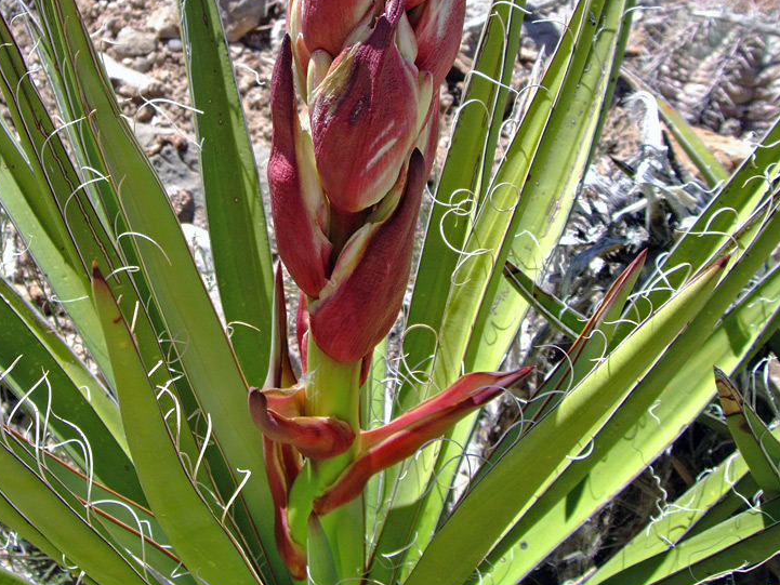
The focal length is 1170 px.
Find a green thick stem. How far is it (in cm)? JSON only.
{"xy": [339, 522], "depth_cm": 61.4}
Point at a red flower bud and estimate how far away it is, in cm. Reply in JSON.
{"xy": [295, 186], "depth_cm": 50.7}
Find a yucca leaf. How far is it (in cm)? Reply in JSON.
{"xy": [518, 228], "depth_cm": 71.5}
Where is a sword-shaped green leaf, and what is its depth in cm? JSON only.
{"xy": [224, 147], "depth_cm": 70.3}
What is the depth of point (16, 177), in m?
0.701
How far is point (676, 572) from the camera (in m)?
0.655
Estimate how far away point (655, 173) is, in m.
0.873
